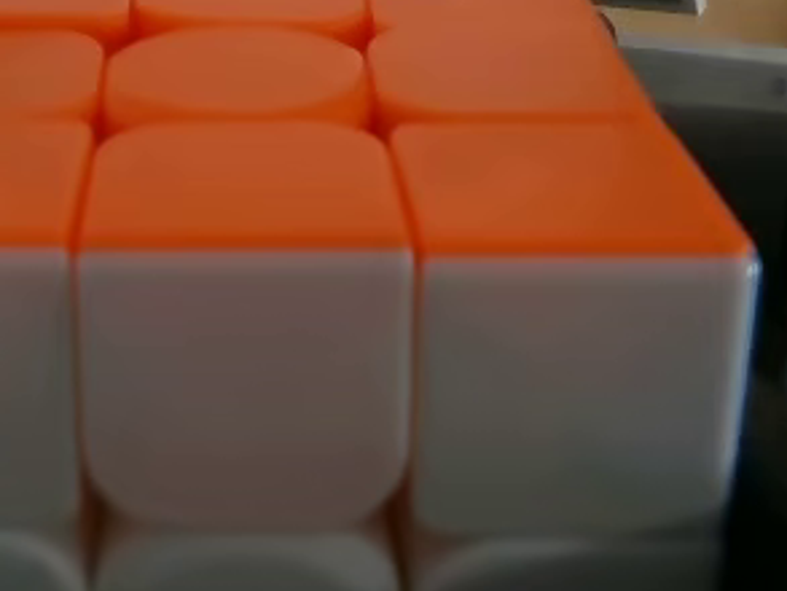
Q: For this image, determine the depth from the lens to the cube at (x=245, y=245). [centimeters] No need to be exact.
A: Estimated at 8 centimeters.
